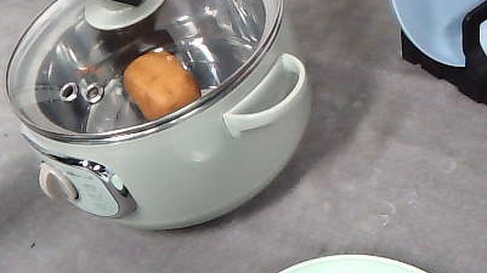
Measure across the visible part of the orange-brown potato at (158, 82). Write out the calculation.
Real size ≈ 5.4 cm
Endpoints: (133, 98), (184, 68)
Size in the image = sqrt((184 - 133)^2 + (98 - 68)^2) = 59 px
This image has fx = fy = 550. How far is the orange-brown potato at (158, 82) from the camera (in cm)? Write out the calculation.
Distance = focal length * real size / size in the image = 550 * 5.4 / 59 = 50.3 cm
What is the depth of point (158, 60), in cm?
49.1
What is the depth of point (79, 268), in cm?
49.6
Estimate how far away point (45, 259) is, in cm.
51.4
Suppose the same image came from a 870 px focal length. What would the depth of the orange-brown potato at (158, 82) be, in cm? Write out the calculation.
Distance = focal length * real size / size in the image = 870 * 5.4 / 59 = 79.6 cm
